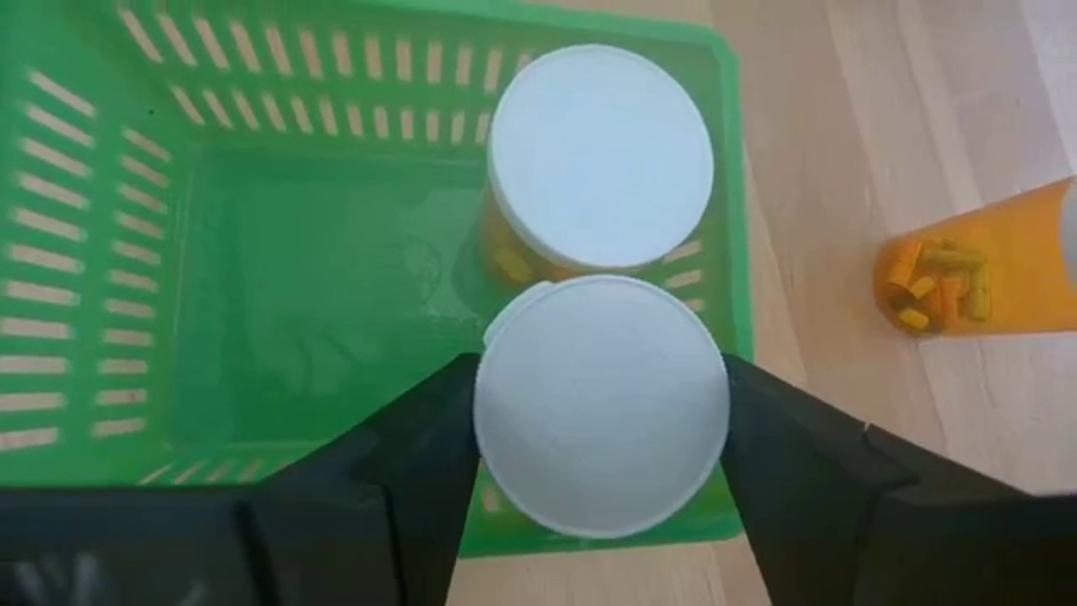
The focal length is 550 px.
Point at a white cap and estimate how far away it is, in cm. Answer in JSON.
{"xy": [599, 152], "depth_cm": 10.3}
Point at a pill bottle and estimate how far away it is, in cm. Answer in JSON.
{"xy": [973, 275], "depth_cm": 16.1}
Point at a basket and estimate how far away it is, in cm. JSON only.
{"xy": [244, 280], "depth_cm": 15.0}
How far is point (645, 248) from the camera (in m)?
0.102
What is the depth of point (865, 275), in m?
0.192
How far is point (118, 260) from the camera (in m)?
0.136
